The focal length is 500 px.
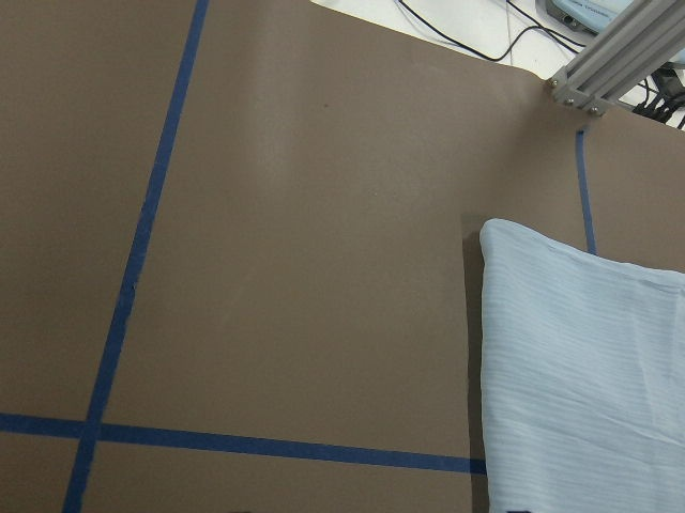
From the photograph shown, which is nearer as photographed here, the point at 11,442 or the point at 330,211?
the point at 11,442

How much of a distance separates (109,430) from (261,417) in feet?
0.300

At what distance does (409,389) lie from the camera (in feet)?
1.210

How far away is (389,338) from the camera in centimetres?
37.8

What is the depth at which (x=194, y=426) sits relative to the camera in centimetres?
31.3

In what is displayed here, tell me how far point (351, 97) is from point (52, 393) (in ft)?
1.081

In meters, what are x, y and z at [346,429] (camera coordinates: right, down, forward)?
(0.002, 0.117, 0.343)

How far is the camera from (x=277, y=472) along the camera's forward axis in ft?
1.046

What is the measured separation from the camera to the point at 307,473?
1.065 ft

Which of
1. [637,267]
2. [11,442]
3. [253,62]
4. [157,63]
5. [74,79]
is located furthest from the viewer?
[637,267]

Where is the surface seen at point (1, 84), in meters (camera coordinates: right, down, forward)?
(-0.243, -0.124, 0.352)

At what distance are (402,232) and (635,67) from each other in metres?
0.294

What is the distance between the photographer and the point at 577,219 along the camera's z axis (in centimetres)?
49.1

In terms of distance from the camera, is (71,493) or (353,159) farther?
(353,159)

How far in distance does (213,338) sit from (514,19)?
67.0 cm

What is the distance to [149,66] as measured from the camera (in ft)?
1.299

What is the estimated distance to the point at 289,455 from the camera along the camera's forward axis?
32.5 centimetres

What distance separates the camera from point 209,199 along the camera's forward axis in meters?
0.372

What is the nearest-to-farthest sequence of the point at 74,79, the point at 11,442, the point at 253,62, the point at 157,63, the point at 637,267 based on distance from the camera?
the point at 11,442 → the point at 74,79 → the point at 157,63 → the point at 253,62 → the point at 637,267

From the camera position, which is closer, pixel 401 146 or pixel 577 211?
pixel 401 146

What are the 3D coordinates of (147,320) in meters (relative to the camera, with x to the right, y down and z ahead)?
(-0.128, 0.040, 0.327)

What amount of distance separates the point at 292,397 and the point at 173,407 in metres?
0.077
